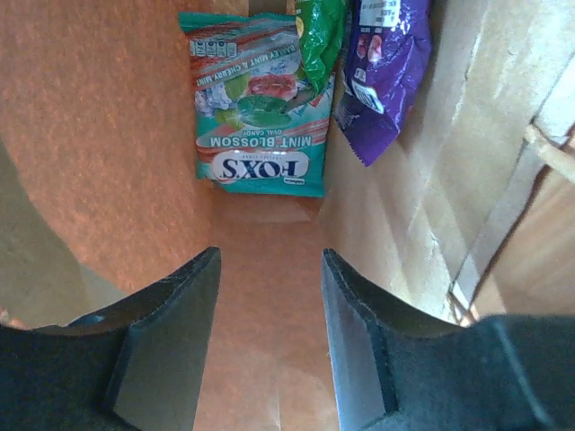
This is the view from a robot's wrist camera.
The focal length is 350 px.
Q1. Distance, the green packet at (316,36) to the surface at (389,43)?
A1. They're about 43 mm apart.

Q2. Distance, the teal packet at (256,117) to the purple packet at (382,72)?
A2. They're about 180 mm apart.

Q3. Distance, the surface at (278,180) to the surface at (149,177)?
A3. They're about 144 mm apart.

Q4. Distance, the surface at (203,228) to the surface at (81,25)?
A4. They're about 199 mm apart.

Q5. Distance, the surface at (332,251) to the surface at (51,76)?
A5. They're about 147 mm apart.

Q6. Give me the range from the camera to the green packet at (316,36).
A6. 177 mm from the camera.

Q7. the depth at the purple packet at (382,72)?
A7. 158 mm from the camera.

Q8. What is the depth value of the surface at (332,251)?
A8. Somewhere near 150 mm.

